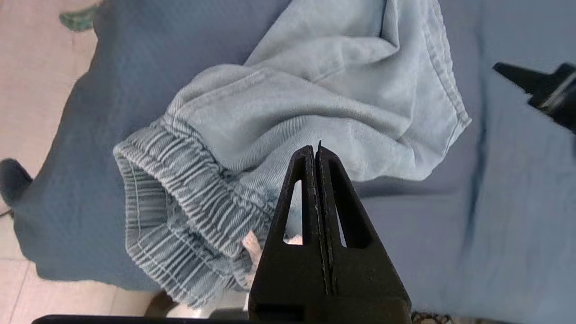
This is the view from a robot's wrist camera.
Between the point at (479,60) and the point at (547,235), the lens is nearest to the point at (479,60).
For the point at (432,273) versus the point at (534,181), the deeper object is the point at (534,181).
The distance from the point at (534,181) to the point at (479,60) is 26.8 cm.
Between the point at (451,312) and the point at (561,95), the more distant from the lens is the point at (451,312).
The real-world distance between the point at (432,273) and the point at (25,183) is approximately 53.4 cm.
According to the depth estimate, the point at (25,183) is 26.5 cm from the camera.
